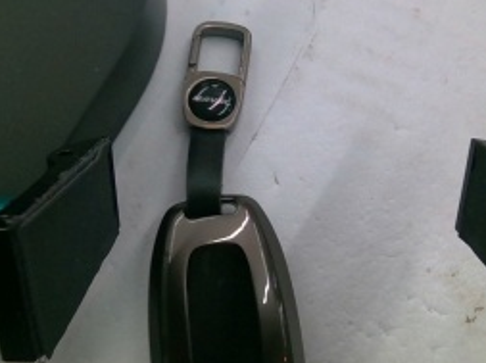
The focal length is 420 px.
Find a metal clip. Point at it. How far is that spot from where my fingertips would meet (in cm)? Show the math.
Where the fingertips would meet: pixel (284, 161), depth ≈ 11.2 cm
Metal clip: pixel (218, 66), depth ≈ 15.1 cm
Forward = object depth − fingertip depth = 15.1 − 11.2 = 3.9 cm
Right of the fingertips ≈ -2.0 cm
Down from the fingertips ≈ -3.2 cm
Total distance = √(forward² + right² + down²) = √(3.9² + (-2.0)² + (-3.2)²) = 5.4 cm
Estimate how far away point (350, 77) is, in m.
0.15
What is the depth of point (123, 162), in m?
0.14
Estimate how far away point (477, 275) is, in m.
0.13
